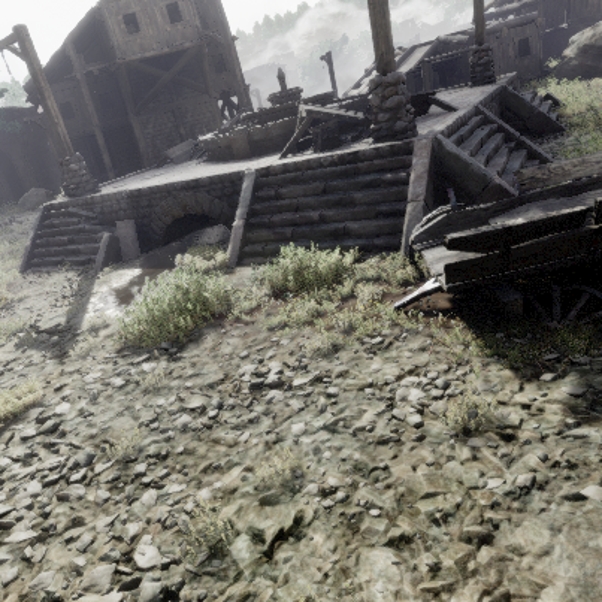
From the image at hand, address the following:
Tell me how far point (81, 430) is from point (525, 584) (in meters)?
4.52

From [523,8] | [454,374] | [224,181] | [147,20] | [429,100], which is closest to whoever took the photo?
[454,374]

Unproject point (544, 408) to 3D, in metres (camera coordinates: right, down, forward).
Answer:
(2.04, 0.91, 4.23)

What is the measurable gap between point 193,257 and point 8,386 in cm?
492

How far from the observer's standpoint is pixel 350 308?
6.80 m

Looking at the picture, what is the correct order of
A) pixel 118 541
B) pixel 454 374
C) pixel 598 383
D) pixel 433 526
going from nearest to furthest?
pixel 433 526, pixel 118 541, pixel 598 383, pixel 454 374

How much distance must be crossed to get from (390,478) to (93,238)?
11.4m

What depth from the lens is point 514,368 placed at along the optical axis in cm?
479

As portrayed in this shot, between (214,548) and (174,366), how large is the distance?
3127 millimetres

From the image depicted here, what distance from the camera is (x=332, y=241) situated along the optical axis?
356 inches

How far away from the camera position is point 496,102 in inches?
553

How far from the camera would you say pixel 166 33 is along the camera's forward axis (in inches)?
1002

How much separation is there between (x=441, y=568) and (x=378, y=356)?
2655 mm

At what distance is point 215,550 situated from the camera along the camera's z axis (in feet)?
11.4

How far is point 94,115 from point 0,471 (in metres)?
27.1

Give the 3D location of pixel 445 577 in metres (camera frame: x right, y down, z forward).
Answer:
(0.88, 1.71, 3.01)

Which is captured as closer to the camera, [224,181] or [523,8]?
[224,181]

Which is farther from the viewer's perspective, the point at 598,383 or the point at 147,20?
the point at 147,20

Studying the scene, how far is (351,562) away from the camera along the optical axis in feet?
10.5

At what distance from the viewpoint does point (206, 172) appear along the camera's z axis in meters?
12.7

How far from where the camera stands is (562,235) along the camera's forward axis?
5271mm

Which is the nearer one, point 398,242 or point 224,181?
point 398,242

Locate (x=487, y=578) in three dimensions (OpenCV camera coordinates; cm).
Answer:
(111, 168, 296)
